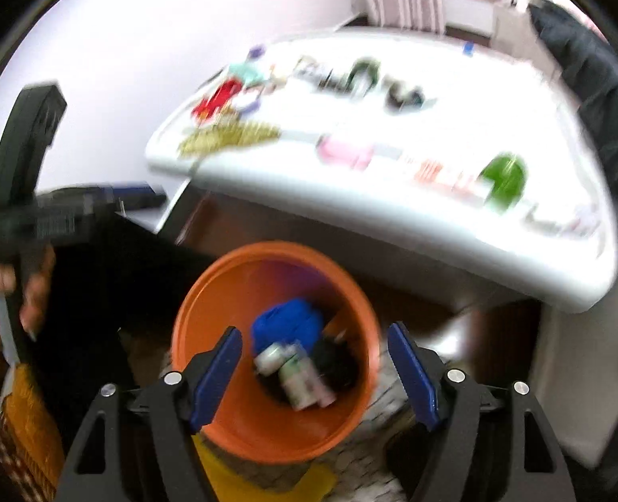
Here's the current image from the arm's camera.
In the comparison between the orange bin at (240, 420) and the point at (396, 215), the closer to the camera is the point at (396, 215).
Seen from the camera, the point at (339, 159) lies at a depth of 190 mm.
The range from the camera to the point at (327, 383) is 342 mm.
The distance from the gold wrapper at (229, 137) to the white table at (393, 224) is 187 mm.
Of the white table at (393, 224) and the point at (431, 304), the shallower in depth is the white table at (393, 224).
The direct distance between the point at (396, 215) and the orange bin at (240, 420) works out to 301 mm.
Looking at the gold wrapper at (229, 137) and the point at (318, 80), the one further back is the point at (318, 80).
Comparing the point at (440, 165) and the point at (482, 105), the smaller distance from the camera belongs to the point at (440, 165).
